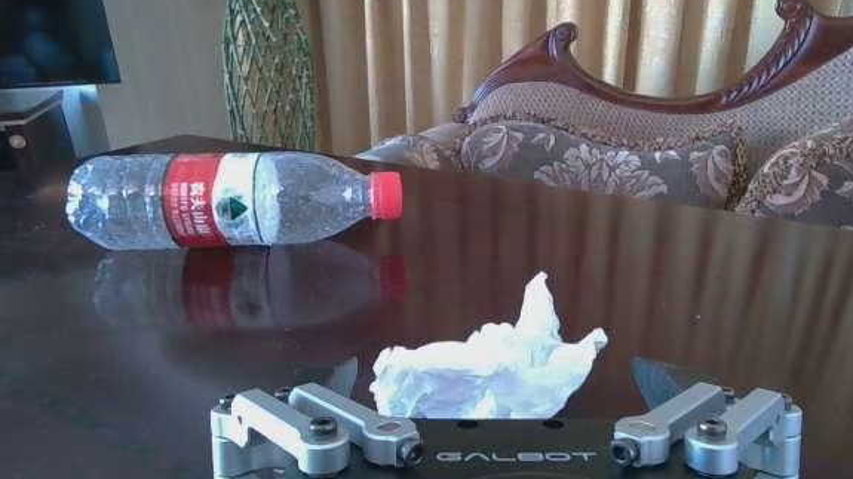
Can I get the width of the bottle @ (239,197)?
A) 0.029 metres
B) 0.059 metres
B

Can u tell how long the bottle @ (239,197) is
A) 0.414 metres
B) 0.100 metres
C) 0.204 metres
C

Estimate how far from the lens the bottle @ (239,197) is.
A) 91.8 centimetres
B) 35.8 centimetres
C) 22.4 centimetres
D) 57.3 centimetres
B

